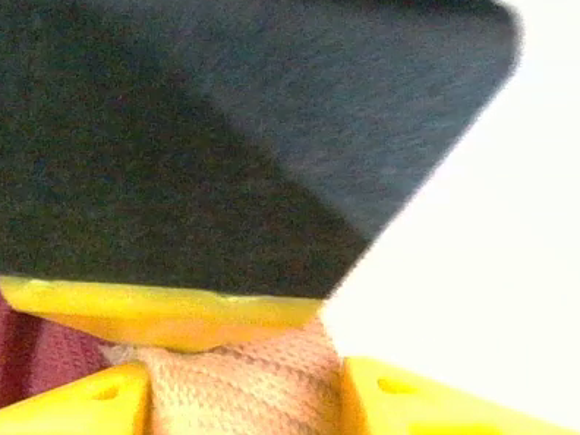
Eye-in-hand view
The image puts the tan sock @ 243,432 at a depth of 7.7 cm.
